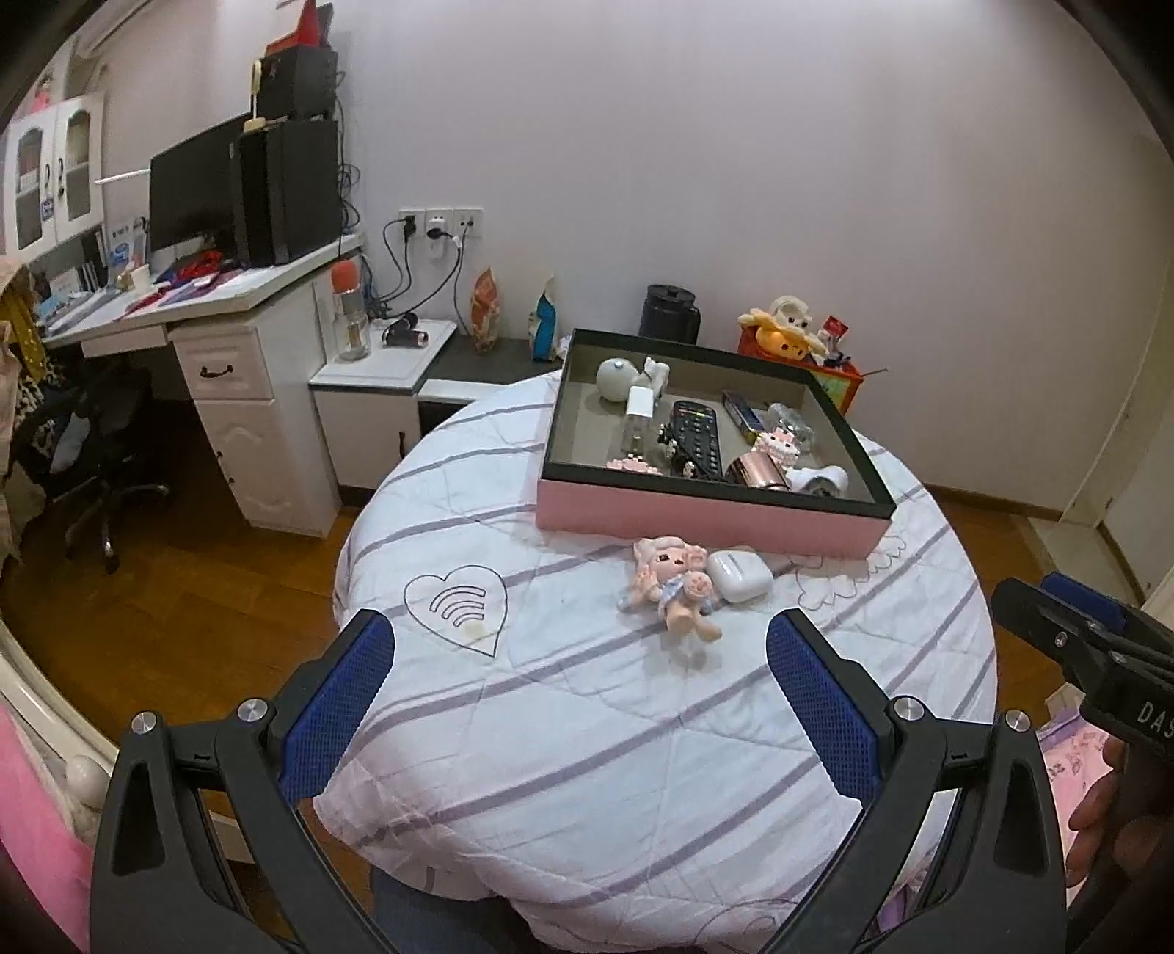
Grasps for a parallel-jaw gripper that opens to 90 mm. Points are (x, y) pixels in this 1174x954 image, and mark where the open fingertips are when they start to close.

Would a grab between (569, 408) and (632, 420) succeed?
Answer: No

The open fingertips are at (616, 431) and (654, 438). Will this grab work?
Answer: Yes

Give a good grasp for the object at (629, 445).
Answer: [[613, 426], [657, 434]]

